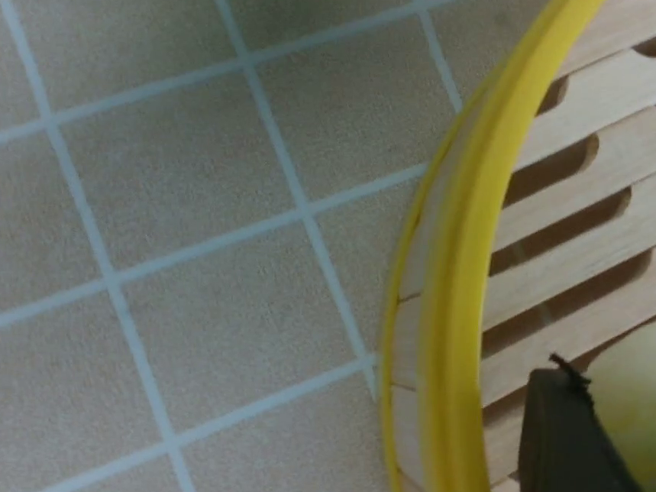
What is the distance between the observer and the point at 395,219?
17.5 centimetres

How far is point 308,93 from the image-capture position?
17.8 cm

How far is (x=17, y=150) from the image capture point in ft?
0.552

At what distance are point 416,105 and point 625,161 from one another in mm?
56

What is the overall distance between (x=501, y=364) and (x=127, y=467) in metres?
0.087

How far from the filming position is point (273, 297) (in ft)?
0.554

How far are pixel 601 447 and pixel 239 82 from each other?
0.410 feet

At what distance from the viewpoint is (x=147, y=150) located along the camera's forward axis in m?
0.171

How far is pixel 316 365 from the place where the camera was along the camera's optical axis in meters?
0.167

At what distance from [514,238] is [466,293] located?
0.037 metres

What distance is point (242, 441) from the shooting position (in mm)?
163

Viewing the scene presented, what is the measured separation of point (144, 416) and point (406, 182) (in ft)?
0.278

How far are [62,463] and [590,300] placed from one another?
122 millimetres

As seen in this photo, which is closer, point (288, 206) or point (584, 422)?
point (584, 422)

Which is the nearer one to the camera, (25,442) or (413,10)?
(25,442)

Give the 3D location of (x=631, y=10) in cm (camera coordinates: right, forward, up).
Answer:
(6.8, 15.1, 5.3)

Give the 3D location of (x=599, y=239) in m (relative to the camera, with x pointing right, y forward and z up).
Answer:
(0.057, 0.143, 0.001)

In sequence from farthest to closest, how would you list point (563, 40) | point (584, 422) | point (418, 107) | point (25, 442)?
point (418, 107) → point (25, 442) → point (563, 40) → point (584, 422)

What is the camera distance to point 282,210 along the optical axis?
6.78 inches

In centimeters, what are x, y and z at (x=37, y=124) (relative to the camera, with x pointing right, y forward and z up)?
(-6.9, 17.0, 2.9)

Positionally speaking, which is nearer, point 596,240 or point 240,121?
point 596,240

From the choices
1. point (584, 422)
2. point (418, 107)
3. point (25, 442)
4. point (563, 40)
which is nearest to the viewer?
point (584, 422)

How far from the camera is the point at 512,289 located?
140mm
